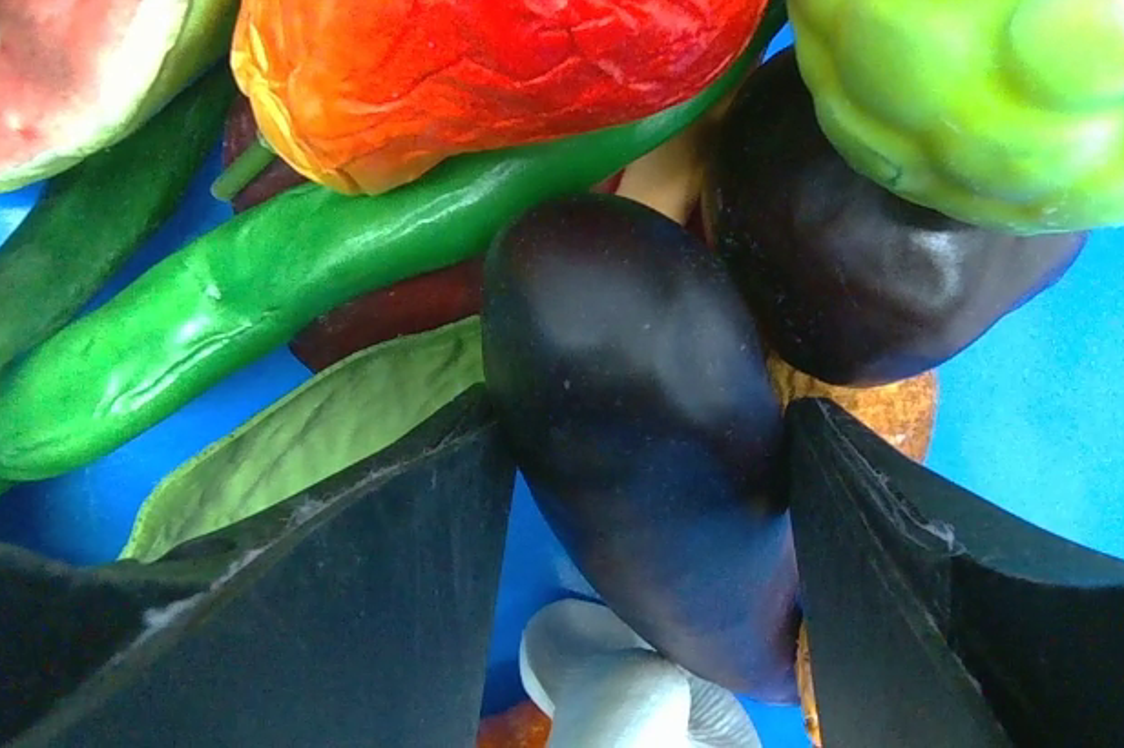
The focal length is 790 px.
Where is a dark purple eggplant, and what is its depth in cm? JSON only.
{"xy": [628, 384], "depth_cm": 9.9}
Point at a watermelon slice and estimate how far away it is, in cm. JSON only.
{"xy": [39, 68], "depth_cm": 10.0}
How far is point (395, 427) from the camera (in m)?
0.145
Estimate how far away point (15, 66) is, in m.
0.100
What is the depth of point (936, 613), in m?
0.063
